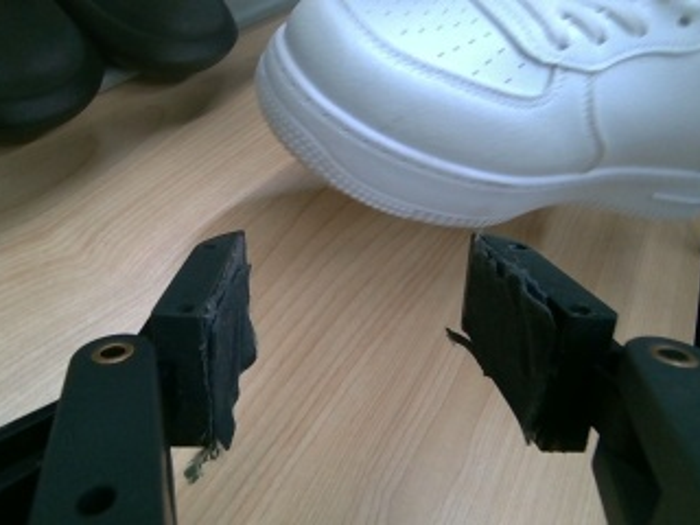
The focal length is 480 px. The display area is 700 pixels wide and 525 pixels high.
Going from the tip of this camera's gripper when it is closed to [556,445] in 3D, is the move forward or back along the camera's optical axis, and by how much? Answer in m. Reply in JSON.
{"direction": "back", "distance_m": 0.029}

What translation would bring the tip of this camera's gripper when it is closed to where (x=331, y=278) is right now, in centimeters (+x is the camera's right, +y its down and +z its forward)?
(-1.0, 0.6, 13.2)

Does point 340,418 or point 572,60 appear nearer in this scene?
point 572,60

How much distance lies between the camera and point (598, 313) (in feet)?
0.246

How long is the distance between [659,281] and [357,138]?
314 mm

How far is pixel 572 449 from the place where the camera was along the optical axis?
8.4 cm

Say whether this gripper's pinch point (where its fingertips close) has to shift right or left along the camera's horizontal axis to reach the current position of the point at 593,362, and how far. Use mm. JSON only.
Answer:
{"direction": "right", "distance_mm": 37}

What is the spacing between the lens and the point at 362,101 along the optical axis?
161 millimetres

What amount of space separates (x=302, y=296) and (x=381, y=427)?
0.231 feet

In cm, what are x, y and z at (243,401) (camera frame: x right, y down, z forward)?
(-4.4, 5.7, 19.3)

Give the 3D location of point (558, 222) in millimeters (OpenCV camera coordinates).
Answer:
(150, -29, 357)

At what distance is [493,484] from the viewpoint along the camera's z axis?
0.736ft

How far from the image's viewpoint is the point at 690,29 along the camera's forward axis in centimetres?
18.2

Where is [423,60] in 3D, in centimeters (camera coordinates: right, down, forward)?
(2.4, -6.7, 16.0)

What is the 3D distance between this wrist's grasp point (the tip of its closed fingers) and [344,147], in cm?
7.2

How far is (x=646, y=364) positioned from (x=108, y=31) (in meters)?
0.251

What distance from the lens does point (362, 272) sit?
255mm

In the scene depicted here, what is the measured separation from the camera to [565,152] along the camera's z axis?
0.603ft

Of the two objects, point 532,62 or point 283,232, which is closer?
point 532,62

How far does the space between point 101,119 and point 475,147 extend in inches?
7.26

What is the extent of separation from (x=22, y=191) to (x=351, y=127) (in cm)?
14.8

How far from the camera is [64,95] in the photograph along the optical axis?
0.192 metres

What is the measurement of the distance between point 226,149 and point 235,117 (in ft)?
0.091

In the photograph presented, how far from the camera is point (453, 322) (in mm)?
264

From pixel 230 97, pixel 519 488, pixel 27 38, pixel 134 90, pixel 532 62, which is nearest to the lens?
pixel 532 62

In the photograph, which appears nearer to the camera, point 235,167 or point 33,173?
point 33,173

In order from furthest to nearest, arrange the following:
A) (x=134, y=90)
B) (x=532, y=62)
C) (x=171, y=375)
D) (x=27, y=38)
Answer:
(x=134, y=90), (x=27, y=38), (x=532, y=62), (x=171, y=375)
